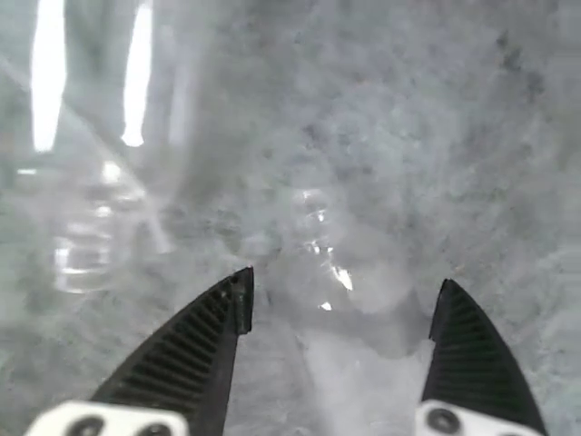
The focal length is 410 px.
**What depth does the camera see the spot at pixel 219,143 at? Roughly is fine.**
5 inches

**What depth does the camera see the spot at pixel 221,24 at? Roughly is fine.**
5 inches

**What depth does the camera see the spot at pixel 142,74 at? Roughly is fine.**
5 inches

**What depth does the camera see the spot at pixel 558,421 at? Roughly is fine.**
7 inches

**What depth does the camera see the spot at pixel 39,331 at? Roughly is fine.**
6 inches

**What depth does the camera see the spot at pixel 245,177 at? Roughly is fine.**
5 inches

